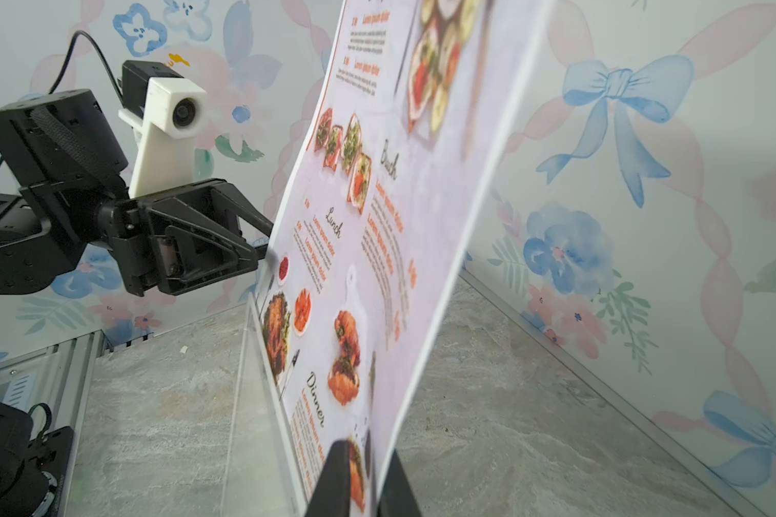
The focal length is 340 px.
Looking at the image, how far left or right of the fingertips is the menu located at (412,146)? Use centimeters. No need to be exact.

1 centimeter to the right.

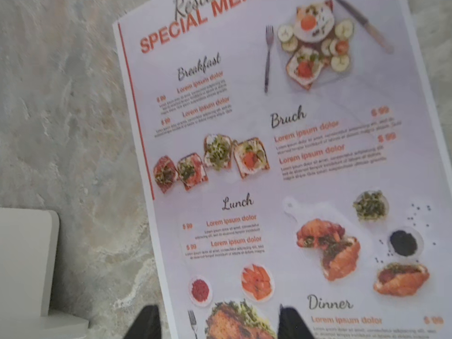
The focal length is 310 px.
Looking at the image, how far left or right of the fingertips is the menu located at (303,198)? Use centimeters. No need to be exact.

5 centimeters to the right.

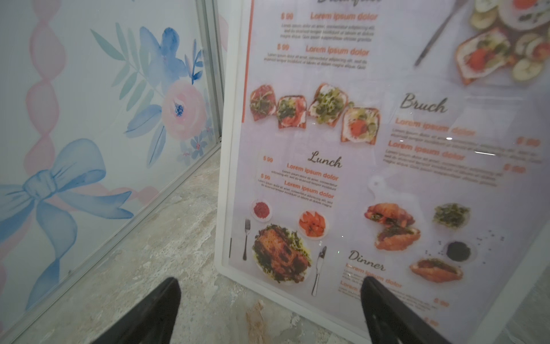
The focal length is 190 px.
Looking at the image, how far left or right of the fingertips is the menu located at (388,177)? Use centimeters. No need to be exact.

8 centimeters to the right.

